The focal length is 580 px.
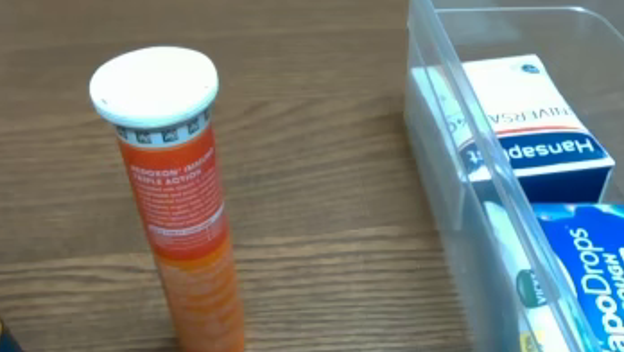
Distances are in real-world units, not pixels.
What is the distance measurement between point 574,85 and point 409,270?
18.0cm

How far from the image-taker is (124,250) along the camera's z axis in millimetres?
296

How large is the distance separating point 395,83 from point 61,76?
227mm

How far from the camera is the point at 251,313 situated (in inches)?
10.51

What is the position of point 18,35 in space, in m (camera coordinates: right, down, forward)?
(-0.216, -0.104, 0.453)

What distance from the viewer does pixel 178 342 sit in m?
0.256

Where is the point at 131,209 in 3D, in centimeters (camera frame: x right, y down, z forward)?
(-9.5, 1.8, 31.7)

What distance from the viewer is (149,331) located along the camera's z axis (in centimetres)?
26.1

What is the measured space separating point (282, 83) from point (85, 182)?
0.144 meters

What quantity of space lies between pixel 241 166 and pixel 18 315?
0.441 feet

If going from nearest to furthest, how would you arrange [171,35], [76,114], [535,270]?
[535,270] → [76,114] → [171,35]

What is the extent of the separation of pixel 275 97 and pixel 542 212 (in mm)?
196

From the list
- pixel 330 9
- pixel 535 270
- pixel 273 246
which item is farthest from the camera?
pixel 330 9

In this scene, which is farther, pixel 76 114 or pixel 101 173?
pixel 76 114

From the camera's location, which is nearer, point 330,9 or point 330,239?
point 330,239

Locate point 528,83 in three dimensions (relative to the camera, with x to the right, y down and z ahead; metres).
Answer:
(0.122, -0.052, 0.320)

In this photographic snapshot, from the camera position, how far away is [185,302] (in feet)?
0.700

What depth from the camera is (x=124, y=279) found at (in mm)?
283

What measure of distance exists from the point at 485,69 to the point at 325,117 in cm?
10.3

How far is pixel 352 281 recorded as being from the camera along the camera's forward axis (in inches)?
10.99

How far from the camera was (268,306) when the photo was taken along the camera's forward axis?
0.270 meters

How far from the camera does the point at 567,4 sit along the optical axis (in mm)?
335

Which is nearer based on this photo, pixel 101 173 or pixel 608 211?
pixel 608 211
